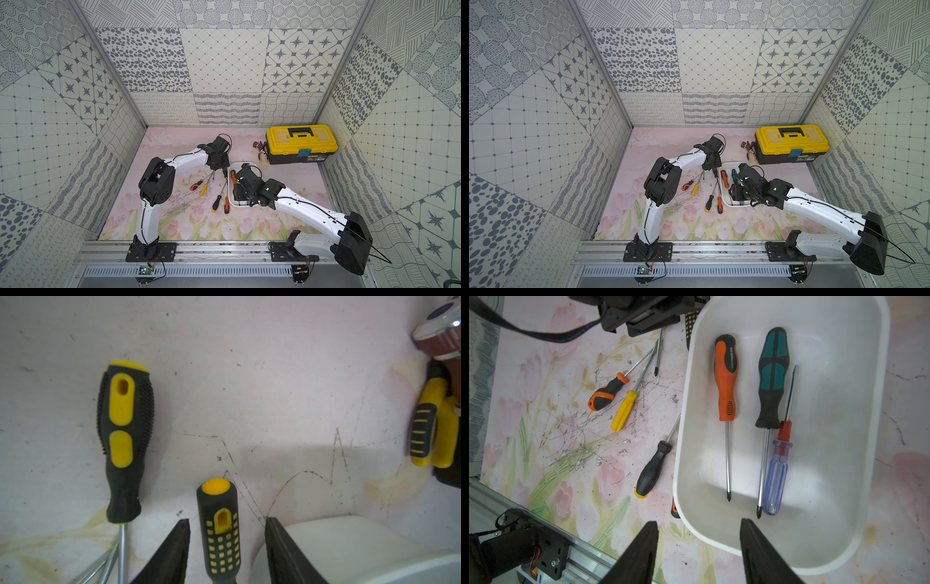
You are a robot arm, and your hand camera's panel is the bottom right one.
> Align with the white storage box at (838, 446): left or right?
right
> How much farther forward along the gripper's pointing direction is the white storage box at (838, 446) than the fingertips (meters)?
0.080 m
